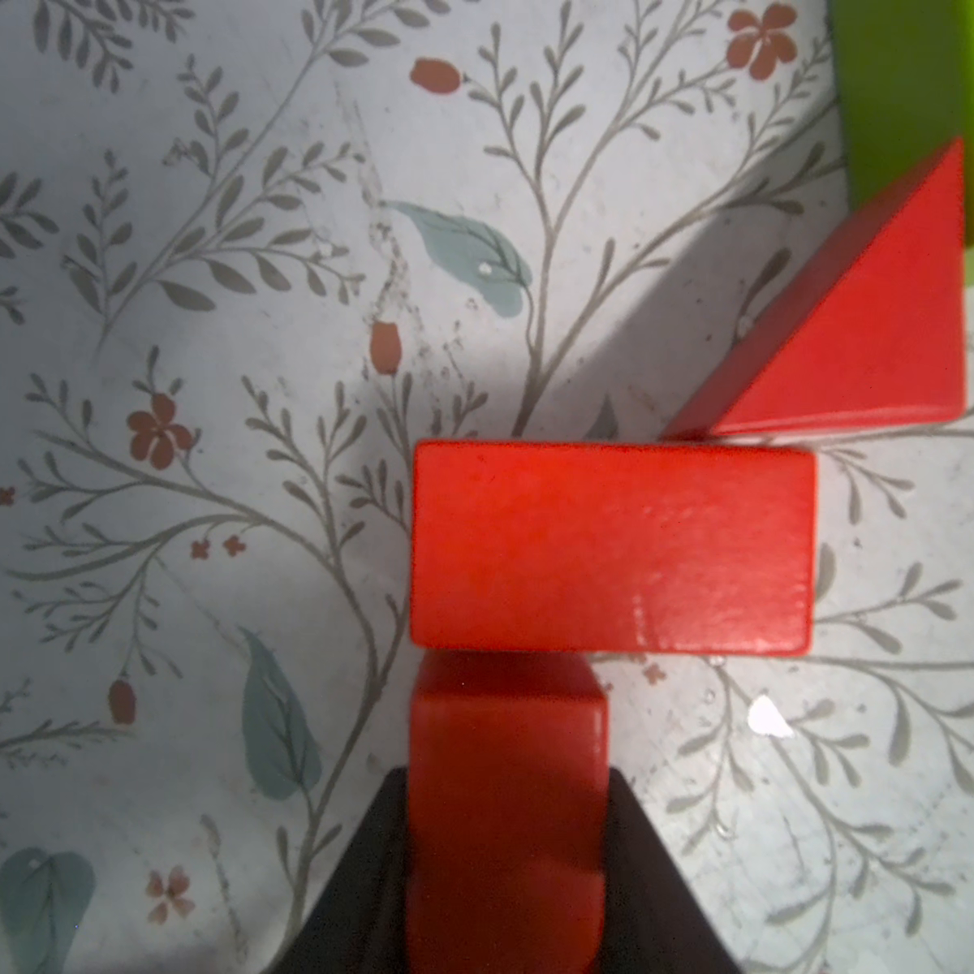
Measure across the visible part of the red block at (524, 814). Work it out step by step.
Real size ≈ 2.8 cm
Opposite edges: (408, 811), (605, 817)
Apparent size = √((605 - 408)² + (817 - 811)²) = 197 px
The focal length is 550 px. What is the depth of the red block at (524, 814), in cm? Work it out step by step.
Distance = focal length × real size / apparent size = 550 × 2.8 / 197 = 7.8 cm
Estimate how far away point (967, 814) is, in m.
0.11
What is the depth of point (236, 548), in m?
0.11
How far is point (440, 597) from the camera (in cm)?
7.9
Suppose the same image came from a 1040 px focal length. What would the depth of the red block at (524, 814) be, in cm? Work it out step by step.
Distance = focal length × real size / apparent size = 1040 × 2.8 / 197 = 14.8 cm
